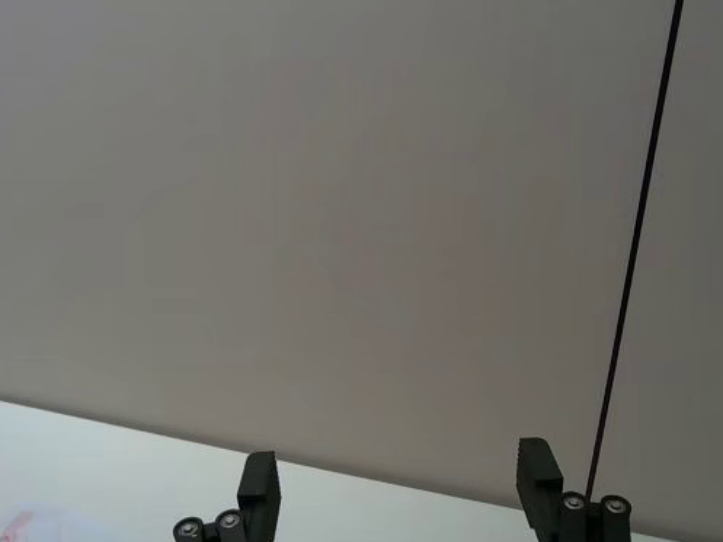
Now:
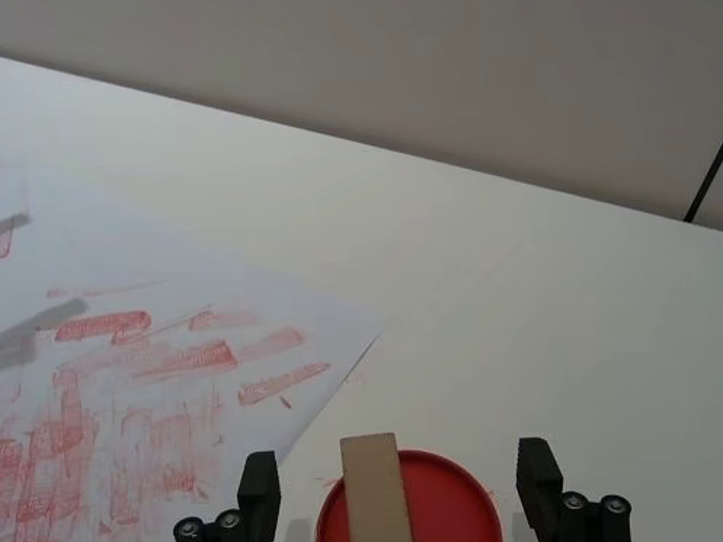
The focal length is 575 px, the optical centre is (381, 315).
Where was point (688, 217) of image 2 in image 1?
hidden
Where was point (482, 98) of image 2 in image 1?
[417, 438]
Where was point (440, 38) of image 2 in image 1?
[382, 400]
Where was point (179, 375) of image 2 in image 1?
out of view
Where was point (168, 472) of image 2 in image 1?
out of view
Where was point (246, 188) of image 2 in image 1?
hidden
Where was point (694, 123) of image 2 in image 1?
[567, 455]
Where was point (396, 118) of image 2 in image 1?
[354, 451]
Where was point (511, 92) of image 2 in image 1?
[437, 434]
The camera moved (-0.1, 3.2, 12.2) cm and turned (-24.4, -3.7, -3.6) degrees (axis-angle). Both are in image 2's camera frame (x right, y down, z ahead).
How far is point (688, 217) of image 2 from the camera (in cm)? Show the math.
Match in image 1: hidden, so can't triangulate
Estimated depth: about 34.1 cm
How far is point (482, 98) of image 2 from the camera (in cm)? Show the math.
Match in image 1: (417, 438)
Lens distortion: small
With the camera's turn undone = (417, 438) rotated by (24.4, 3.7, 3.6) degrees = (455, 193)
Shift in y = 193 - 98 = 95 px
Pixels from centre = 193 - 315 = -122 px
Depth = (focal length * move down - pixels from centre * move ahead) / shift = (575 * 3.2 - (-122) * 12.2) / 95 = (1840 - (-1488.4)) / 95 = 3328.4 / 95 = 35.0 cm
